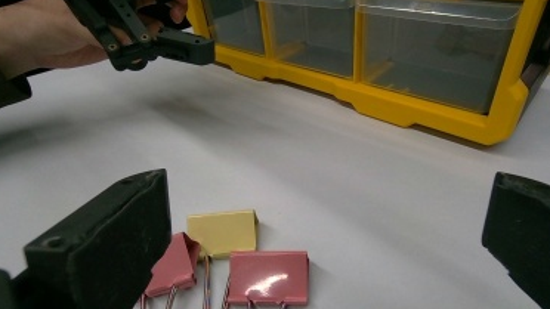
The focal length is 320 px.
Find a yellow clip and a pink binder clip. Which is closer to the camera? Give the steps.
Yellow clip: pixel (223, 231), depth ~ 19.2 cm
Pink binder clip: pixel (269, 275), depth ~ 16.8 cm
Depths: 16.8 < 19.2
Closer to the camera: pink binder clip
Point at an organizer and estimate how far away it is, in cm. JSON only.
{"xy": [414, 46], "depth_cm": 25.5}
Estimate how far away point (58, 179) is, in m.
0.273
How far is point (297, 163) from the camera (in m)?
0.257
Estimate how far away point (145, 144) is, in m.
0.303
